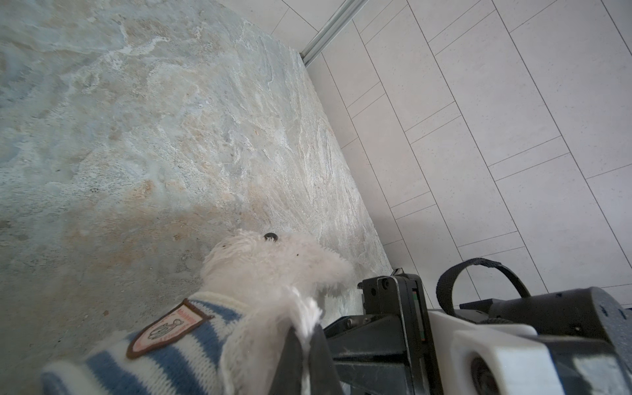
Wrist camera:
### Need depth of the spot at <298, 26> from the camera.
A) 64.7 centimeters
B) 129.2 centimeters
A

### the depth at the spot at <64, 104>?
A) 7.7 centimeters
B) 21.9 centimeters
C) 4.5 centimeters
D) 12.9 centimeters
B

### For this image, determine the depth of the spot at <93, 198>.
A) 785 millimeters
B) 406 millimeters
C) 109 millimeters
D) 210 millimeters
D

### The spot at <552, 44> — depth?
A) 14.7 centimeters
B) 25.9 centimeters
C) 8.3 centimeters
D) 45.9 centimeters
D

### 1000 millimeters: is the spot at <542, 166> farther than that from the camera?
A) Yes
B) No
B

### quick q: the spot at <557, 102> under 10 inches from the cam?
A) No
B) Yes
A

